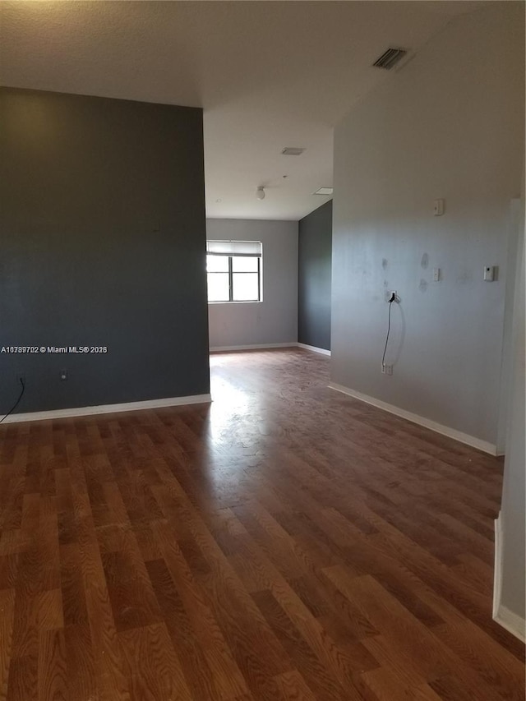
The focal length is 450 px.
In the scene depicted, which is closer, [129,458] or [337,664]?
[337,664]

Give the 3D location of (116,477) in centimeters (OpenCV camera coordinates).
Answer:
(-98, 85, 299)

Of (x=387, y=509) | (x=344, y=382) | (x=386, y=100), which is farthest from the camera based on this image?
(x=344, y=382)

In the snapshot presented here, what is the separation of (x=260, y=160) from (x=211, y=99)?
1833mm

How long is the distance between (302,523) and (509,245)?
2.38 m

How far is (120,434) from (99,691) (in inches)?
105

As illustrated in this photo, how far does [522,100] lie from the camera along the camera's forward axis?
118 inches

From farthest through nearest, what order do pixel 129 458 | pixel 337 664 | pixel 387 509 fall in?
pixel 129 458 → pixel 387 509 → pixel 337 664

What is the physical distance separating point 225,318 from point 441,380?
238 inches

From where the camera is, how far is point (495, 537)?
2227mm

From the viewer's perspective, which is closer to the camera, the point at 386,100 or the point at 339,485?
the point at 339,485

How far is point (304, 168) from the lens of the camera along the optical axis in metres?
6.66

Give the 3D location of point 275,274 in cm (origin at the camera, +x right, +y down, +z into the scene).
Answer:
(27, -163, 959)

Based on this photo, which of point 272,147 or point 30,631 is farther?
point 272,147

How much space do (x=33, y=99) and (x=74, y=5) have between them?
1.42 m

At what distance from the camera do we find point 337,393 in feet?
17.6

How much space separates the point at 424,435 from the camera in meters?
3.81

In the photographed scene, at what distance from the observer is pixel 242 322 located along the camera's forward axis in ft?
31.1

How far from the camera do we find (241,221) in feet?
30.5

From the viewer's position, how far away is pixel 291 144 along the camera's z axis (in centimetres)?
575

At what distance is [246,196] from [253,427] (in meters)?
5.06

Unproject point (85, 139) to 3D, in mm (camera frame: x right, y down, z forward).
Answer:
(-1720, -2052, 4359)

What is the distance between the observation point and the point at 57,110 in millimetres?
4242
